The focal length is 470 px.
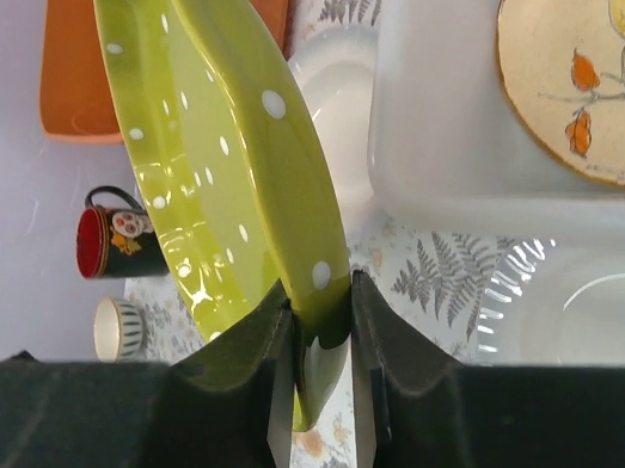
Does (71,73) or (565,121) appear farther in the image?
(71,73)

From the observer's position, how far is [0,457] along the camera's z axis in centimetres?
3.2

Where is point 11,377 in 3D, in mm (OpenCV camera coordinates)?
(-22, 11, 35)

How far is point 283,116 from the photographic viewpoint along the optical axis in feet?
0.38

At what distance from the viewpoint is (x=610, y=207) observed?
189 mm

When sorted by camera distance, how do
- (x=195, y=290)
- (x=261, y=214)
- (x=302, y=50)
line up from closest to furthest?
(x=261, y=214) → (x=195, y=290) → (x=302, y=50)

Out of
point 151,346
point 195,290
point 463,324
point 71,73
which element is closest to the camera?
point 195,290

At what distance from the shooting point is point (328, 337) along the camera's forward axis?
5.02 inches

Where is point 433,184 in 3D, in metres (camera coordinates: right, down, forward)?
(0.073, -0.030, 0.281)

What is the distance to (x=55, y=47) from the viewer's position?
673 millimetres

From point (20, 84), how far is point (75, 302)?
1.220 feet

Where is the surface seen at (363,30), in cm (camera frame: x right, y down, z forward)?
(4.5, -18.0, 40.7)

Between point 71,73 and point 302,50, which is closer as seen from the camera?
point 302,50

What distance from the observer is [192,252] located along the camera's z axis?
263 mm

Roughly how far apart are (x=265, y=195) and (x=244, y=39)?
1.60 inches

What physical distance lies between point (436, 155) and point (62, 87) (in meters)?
0.61

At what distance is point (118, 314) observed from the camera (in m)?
0.75

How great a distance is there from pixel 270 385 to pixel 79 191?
33.39 inches

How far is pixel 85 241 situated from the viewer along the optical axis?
69.7cm

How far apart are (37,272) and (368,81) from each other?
0.66 meters

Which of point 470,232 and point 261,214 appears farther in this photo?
point 470,232

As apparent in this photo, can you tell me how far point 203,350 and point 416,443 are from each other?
5.0cm

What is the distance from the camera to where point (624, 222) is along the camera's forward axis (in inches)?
7.24
